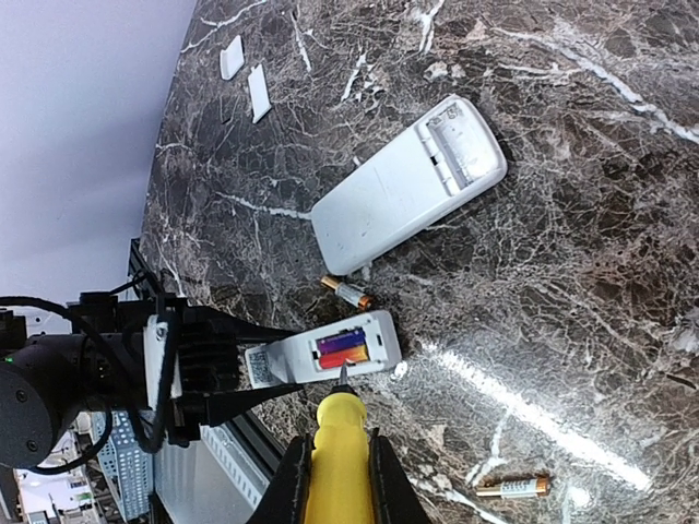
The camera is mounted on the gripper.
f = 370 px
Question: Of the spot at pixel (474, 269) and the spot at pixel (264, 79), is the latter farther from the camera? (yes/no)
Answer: yes

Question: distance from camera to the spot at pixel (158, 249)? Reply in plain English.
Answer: Looks like 526mm.

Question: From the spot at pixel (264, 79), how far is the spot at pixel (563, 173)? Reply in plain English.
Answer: Around 284mm.

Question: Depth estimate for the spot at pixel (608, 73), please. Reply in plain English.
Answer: 135mm.

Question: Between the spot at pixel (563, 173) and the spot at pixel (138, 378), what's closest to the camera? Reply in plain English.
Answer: Looks like the spot at pixel (563, 173).

